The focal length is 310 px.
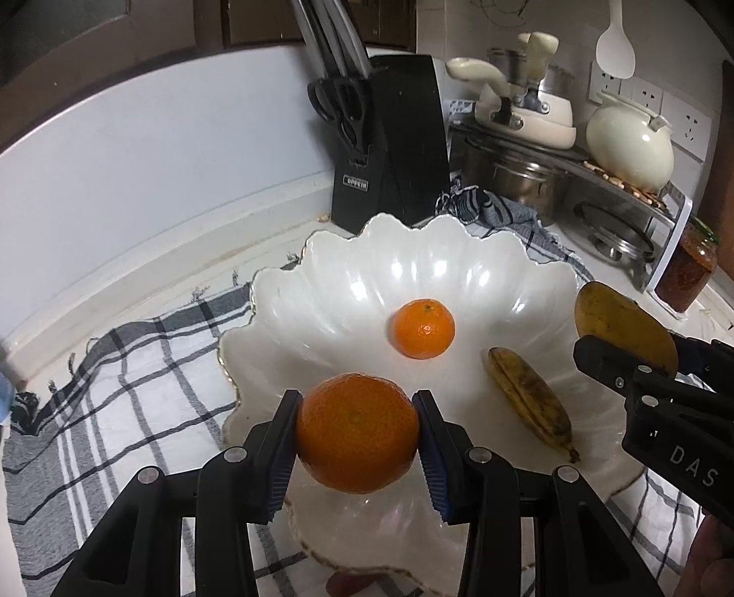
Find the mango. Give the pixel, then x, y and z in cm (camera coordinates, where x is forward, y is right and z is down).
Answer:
(618, 330), at (11.3, 12.5, 1.3)

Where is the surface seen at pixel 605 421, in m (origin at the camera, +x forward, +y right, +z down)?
(0.150, 0.166, 0.080)

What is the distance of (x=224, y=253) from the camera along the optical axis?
35.1 cm

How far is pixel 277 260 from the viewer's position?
0.35 meters

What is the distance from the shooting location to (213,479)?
0.06m

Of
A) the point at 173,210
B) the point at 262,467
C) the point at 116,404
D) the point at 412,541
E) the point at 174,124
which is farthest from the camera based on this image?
the point at 173,210

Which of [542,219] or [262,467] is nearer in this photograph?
[262,467]

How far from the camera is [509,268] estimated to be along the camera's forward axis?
26.4cm

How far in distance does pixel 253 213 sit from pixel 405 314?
0.24 meters

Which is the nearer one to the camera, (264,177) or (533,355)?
(533,355)

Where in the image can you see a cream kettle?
(630,144)

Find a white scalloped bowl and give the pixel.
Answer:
[310,280]

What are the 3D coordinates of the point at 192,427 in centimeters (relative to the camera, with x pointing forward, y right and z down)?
(18.8, -13.2, 9.5)

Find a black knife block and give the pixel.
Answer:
[390, 141]

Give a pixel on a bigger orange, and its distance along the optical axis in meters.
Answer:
(357, 432), 0.088 meters

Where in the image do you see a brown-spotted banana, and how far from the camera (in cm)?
(529, 400), 17.7 cm

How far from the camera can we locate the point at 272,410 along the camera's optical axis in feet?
0.53

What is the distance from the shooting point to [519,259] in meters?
0.26

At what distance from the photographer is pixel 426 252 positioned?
10.87 inches

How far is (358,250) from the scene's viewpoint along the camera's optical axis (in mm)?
261

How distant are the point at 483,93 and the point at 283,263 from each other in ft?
1.35

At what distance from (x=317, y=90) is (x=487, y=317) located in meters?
0.29

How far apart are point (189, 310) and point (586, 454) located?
14.23 inches
